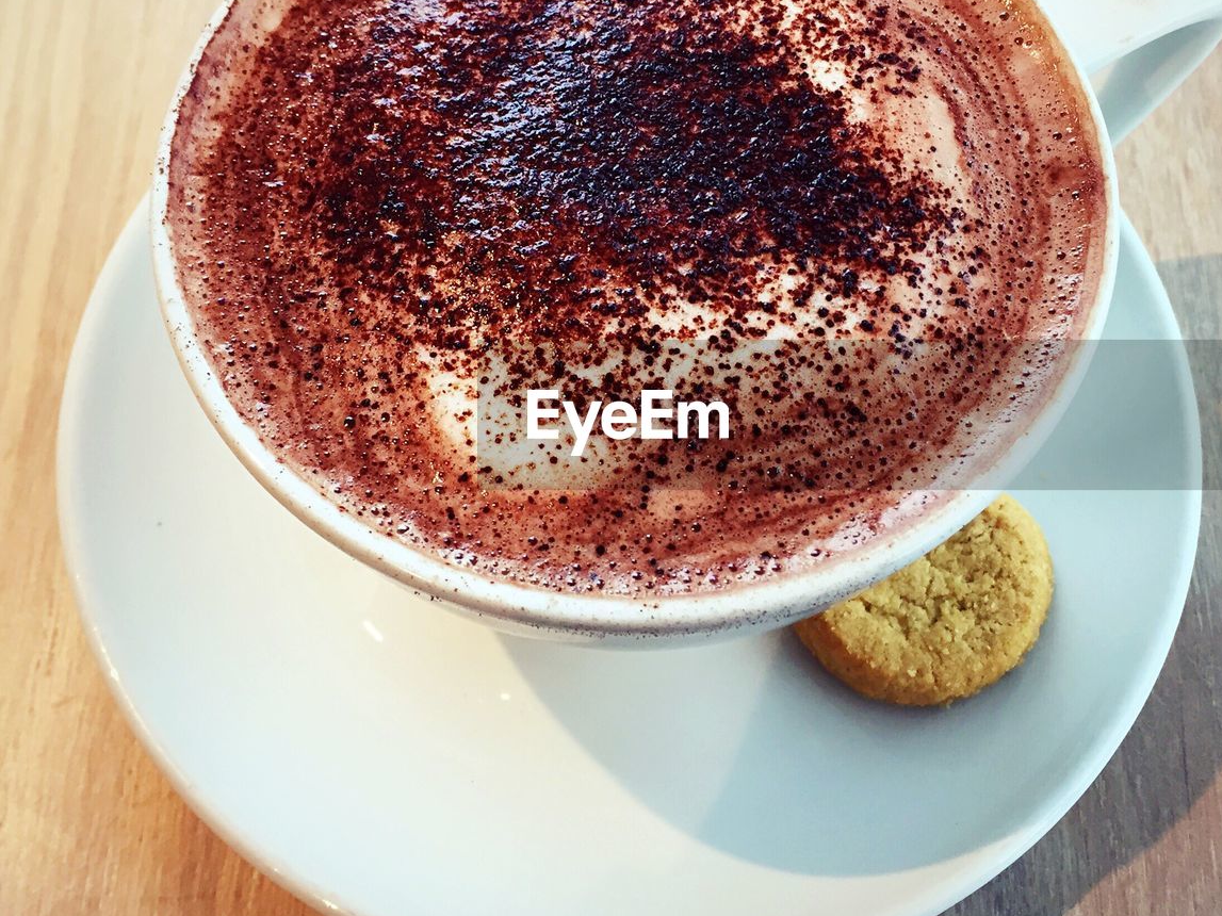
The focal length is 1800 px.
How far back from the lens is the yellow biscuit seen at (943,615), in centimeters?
Close to 24.2cm.

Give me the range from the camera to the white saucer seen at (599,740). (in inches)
Close to 9.3in.

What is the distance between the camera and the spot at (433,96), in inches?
It's about 8.7in away.

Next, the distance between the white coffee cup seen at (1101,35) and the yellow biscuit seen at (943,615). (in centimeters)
About 7.9cm.

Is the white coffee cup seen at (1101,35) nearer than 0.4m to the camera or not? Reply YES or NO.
YES

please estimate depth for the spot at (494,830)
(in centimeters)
Looks like 22.8cm.

